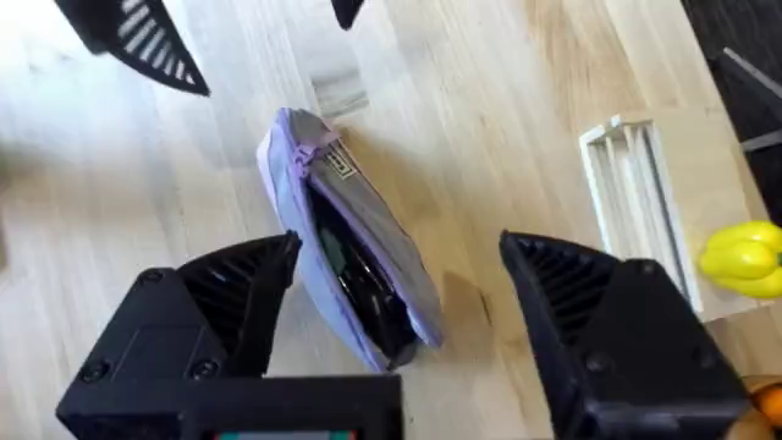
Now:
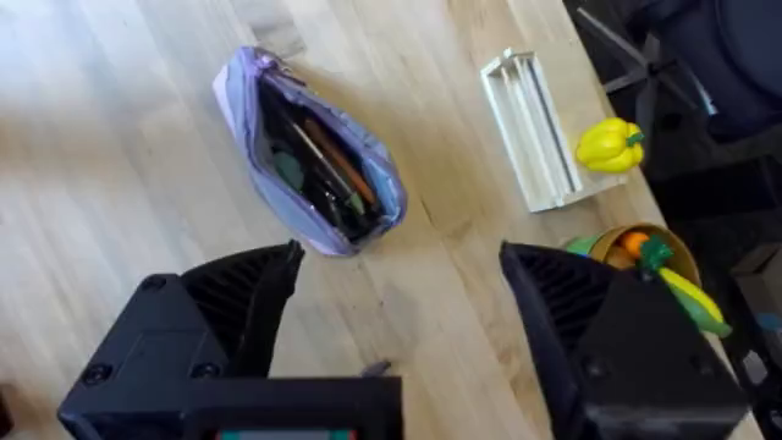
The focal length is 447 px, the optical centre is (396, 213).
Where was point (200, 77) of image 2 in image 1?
[250, 133]
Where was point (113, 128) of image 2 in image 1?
[148, 182]
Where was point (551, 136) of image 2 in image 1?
[667, 230]
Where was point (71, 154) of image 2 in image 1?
[103, 207]
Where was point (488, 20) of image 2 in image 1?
[594, 76]
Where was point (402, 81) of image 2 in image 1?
[477, 145]
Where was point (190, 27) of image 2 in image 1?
[244, 77]
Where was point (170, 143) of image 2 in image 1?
[204, 202]
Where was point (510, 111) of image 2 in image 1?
[613, 190]
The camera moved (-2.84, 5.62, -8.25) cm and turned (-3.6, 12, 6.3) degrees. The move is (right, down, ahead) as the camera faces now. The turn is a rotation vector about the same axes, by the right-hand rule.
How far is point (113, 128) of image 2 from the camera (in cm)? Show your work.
In image 1: (148, 182)
Lens distortion: small
Corrected for the turn = (148, 182) rotated by (3.6, -12, -6.3) degrees = (1, 184)
Parallax in x = 1 − 113 = -112 px
Pixels from centre = 1 − 396 = -395 px
Depth = (focal length × move right − pixels from centre × move ahead) / parallax = (447 × (-2.84) − (-395) × (-8.25)) / (-112) = (-1269.48 − 3258.75) / (-112) = -4528.23 / (-112) = 40.4 cm
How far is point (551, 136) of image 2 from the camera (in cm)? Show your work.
In image 1: (667, 230)
Lens distortion: small
Corrected for the turn = (667, 230) rotated by (3.6, -12, -6.3) degrees = (551, 179)
Parallax in y = 179 − 136 = 43 px
Pixels from centre = 179 − 213 = -34 px
Depth = (focal length × move down − pixels from centre × move ahead) / parallax = (447 × 5.62 − (-34) × (-8.25)) / 43 = (2512.14 − 280.5) / 43 = 2231.64 / 43 = 51.9 cm
